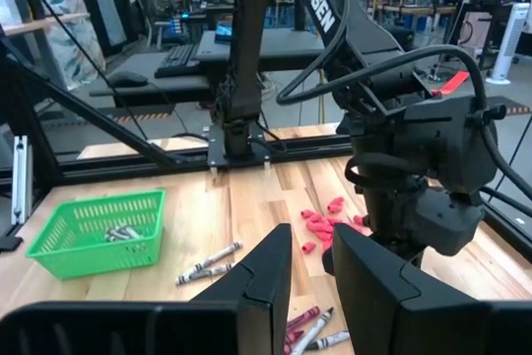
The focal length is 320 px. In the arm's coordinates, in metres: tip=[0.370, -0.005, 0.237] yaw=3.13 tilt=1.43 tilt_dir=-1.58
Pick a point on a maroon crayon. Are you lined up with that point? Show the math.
Maroon crayon: at (311, 314)
Spot straight below the gripper: below the image
Offset right in the image ~ 0.016 m
Offset up in the image ~ 0.154 m
Image right, in the arm's axes = (cos(yaw), sin(yaw)) = (cos(3.13), sin(3.13)) = (-1.000, 0.012)
Image up, in the arm's axes = (-sin(yaw), cos(yaw)) = (-0.012, -1.000)
Move = offset right * image right + offset up * image up = 0.016 * (-1.000, 0.012) + 0.154 * (-0.012, -1.000) = (-0.018, -0.154) m
Goal = tip + move = (0.370, -0.005) + (-0.018, -0.154) = (0.352, -0.159) m
Length of the move = sqrt((-0.018)**2 + (-0.154)**2) = 0.155 m
Lined up (within 0.02 m)? 0.155 >= 0.02, so no
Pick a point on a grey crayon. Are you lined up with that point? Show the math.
Grey crayon: at (206, 272)
Spot straight below the gripper: below the image
Offset right in the image ~ -0.116 m
Offset up in the image ~ 0.216 m
Image right, in the arm's axes = (cos(yaw), sin(yaw)) = (cos(3.13), sin(3.13)) = (-1.000, 0.012)
Image up, in the arm's axes = (-sin(yaw), cos(yaw)) = (-0.012, -1.000)
Move = offset right * image right + offset up * image up = -0.116 * (-1.000, 0.012) + 0.216 * (-0.012, -1.000) = (0.113, -0.217) m
Goal = tip + move = (0.370, -0.005) + (0.113, -0.217) = (0.483, -0.222) m
Length of the move = sqrt(0.113**2 + (-0.217)**2) = 0.245 m
Lined up (within 0.02 m)? 0.245 >= 0.02, so no
